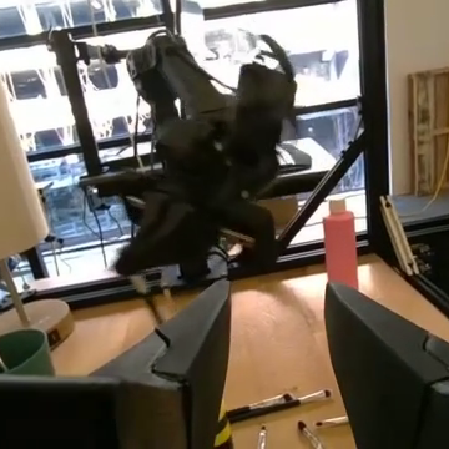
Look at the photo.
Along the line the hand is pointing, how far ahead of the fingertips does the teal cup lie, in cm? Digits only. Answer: 23.2
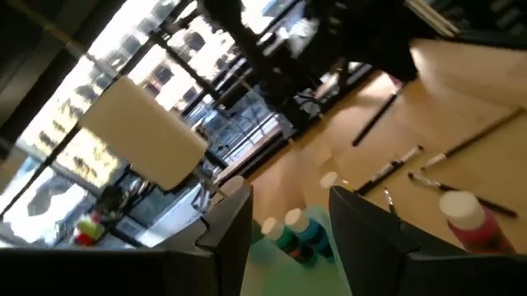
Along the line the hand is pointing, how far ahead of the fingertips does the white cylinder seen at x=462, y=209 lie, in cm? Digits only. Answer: 9.0
